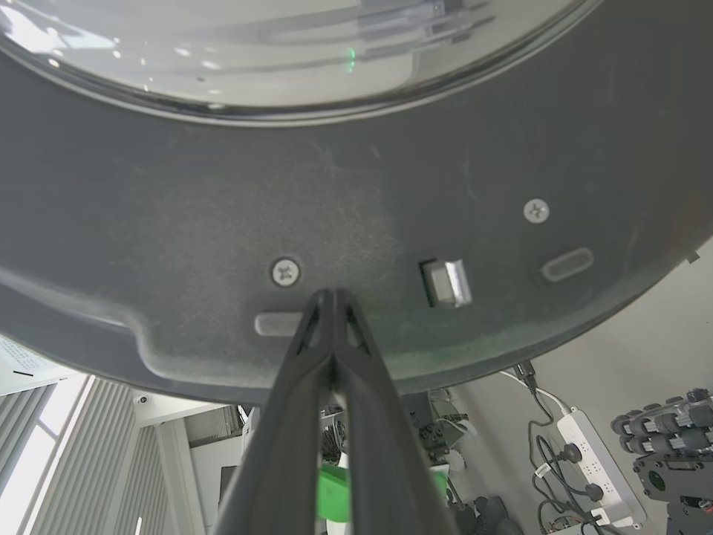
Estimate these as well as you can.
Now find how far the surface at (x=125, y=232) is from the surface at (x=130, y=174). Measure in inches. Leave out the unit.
1.0
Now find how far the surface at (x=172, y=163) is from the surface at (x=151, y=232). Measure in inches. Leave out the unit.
1.2
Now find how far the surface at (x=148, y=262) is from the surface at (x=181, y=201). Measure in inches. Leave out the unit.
1.1
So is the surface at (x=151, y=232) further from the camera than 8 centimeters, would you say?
Yes
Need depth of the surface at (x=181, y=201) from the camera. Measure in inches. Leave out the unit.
5.5
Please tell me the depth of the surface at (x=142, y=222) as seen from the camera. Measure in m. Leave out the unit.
0.135
